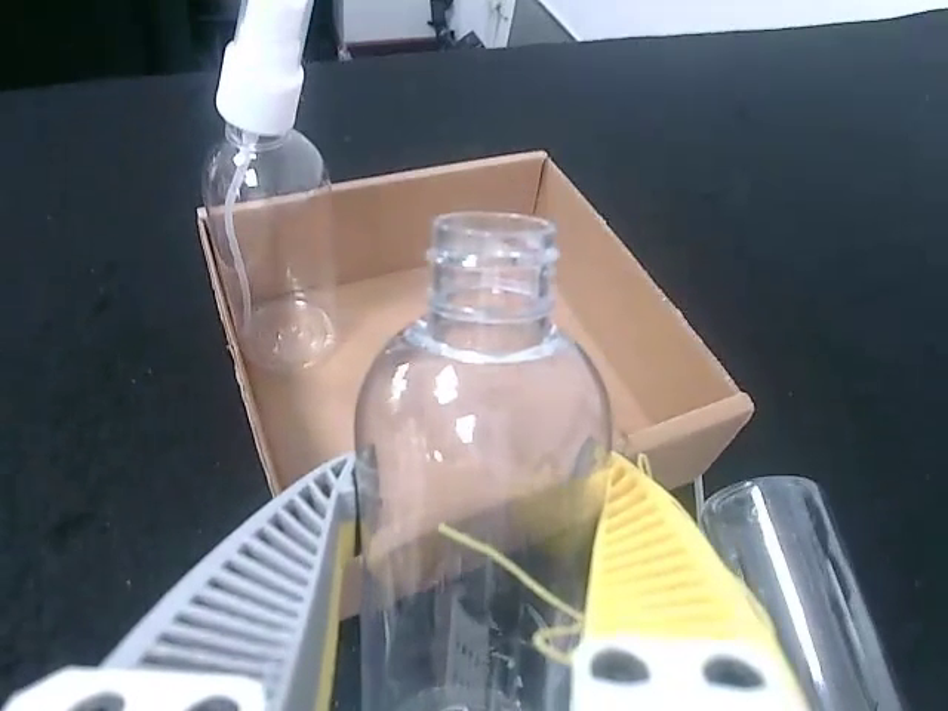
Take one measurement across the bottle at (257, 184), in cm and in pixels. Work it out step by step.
Real size ≈ 3.8 cm
Edges: (203, 187), (327, 182)
Size in pixels = √((327 - 203)² + (187 - 182)²) = 124 px
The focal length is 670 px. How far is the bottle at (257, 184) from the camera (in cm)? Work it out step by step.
Depth = focal length · real size / size in pixels = 670 · 3.8 / 124 = 20.5 cm
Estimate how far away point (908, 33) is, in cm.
57.5
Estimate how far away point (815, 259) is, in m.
0.371
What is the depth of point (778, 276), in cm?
35.9
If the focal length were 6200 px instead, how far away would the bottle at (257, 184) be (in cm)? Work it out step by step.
Depth = focal length · real size / size in pixels = 6200 · 3.8 / 124 = 190.0 cm
